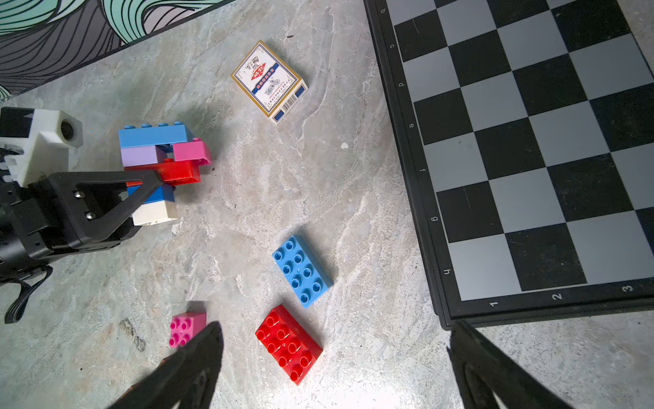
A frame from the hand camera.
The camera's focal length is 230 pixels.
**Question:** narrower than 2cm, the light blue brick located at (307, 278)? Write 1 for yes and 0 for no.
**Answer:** 0

